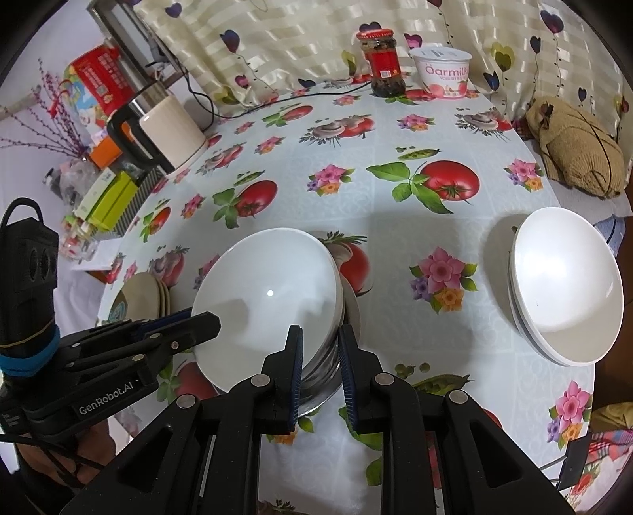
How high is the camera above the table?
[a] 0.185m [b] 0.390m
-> a
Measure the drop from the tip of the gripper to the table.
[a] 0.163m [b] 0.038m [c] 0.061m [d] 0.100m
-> c
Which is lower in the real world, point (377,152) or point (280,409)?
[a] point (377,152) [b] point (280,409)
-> a
